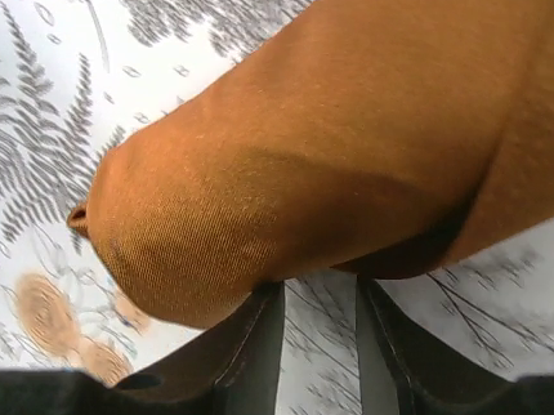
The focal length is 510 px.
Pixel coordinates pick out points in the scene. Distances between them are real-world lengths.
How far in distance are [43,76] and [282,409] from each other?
0.151 metres

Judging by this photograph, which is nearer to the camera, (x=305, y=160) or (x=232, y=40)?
(x=305, y=160)

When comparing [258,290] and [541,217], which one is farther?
[258,290]

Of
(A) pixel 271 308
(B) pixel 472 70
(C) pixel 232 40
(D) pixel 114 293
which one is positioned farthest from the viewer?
(D) pixel 114 293

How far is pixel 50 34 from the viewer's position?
0.191 metres

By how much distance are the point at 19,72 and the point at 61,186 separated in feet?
0.149

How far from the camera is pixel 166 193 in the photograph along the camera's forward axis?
0.409ft

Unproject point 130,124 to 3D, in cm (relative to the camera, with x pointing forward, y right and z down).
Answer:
(18.2, -5.0, -2.9)

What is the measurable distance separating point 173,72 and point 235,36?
2.6cm

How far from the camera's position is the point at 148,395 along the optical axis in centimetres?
6.8

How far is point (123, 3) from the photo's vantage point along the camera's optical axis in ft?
0.559

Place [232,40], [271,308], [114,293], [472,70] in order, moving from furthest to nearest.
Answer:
[114,293] > [232,40] > [271,308] > [472,70]

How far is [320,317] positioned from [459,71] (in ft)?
0.306

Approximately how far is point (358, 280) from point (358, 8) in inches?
2.77

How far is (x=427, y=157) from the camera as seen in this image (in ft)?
0.325

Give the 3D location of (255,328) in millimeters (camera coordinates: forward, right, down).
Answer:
(101, -4, 24)

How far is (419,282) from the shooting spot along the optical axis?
141mm

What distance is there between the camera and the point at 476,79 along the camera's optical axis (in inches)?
3.63

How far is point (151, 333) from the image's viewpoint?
0.666 feet

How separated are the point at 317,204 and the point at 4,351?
0.221 metres

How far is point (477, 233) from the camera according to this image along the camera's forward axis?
0.106m

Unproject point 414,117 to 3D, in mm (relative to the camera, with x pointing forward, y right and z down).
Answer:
(98, 27, -18)

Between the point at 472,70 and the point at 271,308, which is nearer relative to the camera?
the point at 472,70
